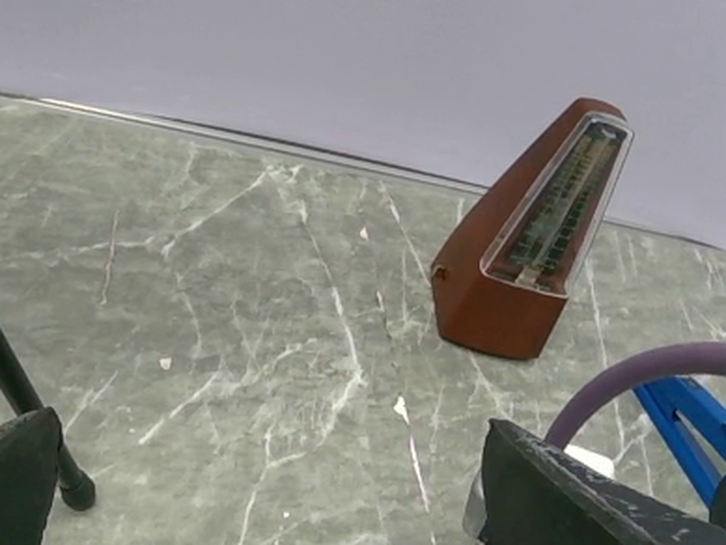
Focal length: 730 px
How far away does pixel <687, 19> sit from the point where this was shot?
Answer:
about 731 mm
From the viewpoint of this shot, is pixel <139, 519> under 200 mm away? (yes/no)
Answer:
no
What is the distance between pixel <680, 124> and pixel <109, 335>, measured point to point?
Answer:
about 631 mm
